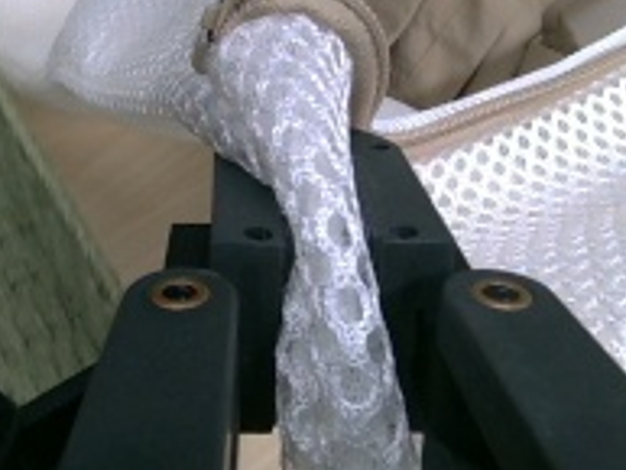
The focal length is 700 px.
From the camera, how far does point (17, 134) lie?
22.5 cm

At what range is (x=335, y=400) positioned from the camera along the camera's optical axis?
0.08 m

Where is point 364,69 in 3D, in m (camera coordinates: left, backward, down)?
(-0.009, -0.122, -0.029)

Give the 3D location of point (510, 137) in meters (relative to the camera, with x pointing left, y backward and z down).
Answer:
(-0.046, -0.167, -0.023)

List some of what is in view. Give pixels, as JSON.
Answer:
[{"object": "tan fabric zip band", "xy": [332, 27]}]

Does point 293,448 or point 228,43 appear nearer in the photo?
point 293,448

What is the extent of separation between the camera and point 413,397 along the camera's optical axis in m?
0.09

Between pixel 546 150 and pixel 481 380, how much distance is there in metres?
0.11

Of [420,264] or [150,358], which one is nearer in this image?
[150,358]

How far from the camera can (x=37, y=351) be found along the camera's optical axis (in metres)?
0.31

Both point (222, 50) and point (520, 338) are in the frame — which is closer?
point (520, 338)

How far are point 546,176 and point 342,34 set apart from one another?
0.237 ft

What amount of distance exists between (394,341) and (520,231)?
8.0 cm

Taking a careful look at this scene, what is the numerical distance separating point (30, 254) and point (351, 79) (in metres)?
0.25

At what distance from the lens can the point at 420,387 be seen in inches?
3.46

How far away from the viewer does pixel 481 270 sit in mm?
81

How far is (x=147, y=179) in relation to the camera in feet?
1.15

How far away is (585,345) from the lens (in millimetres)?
70
